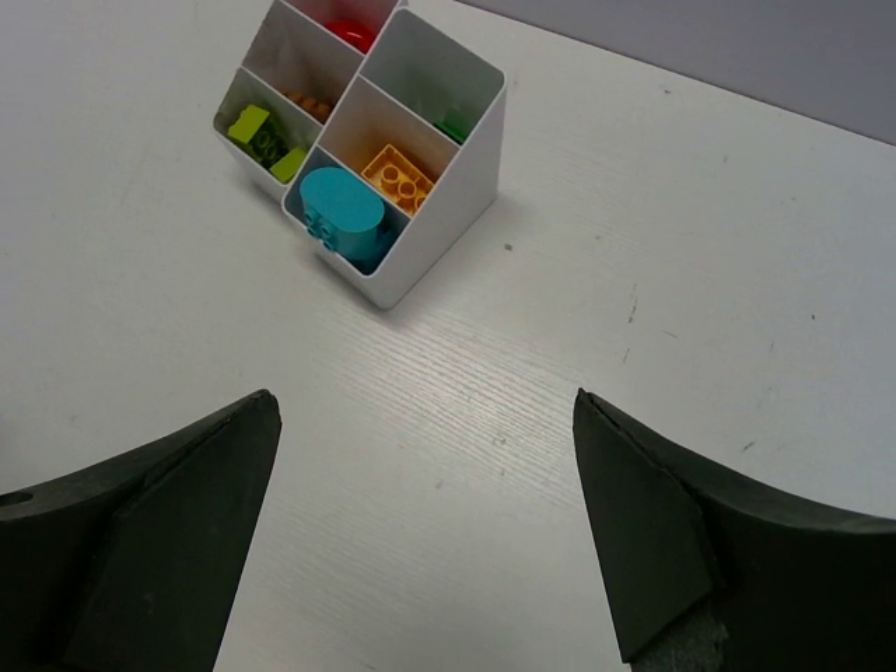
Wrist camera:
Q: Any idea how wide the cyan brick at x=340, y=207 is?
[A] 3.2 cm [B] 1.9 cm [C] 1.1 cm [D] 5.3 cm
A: D
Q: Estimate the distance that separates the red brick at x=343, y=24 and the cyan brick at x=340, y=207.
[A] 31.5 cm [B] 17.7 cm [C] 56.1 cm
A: B
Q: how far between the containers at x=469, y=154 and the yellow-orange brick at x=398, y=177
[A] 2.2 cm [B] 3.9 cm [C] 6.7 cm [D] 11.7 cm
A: C
